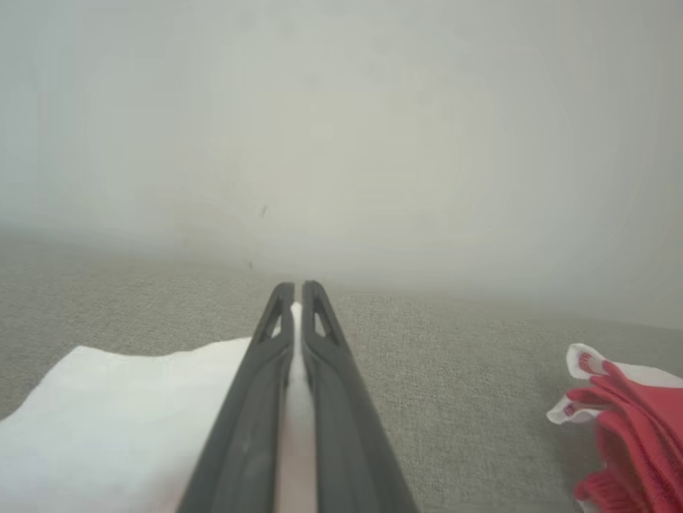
Q: How far away from the viewer does the spot at pixel 520,154 sit?
A: 360mm
Q: What distance separates the spot at pixel 619,180 from the camera?
A: 360mm
Q: How far would I have to move to get from the spot at pixel 65,162 to the spot at pixel 305,104 in a straight line?
A: 321mm
Q: distance from camera to the spot at pixel 65,162?
A: 419mm
Q: I'd like to know which is nearer the camera: the spot at pixel 626,298 or the spot at pixel 168,68.
A: the spot at pixel 168,68
